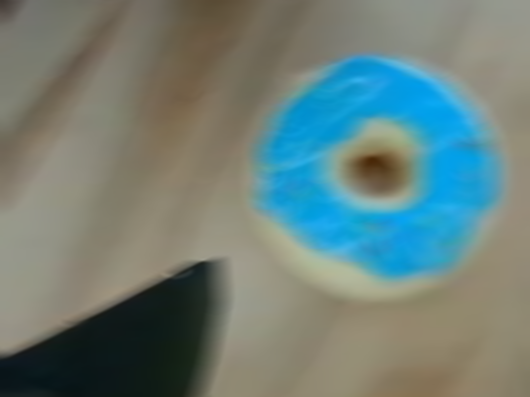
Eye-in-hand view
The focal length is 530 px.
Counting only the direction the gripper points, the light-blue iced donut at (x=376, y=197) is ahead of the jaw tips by 6.3 cm.
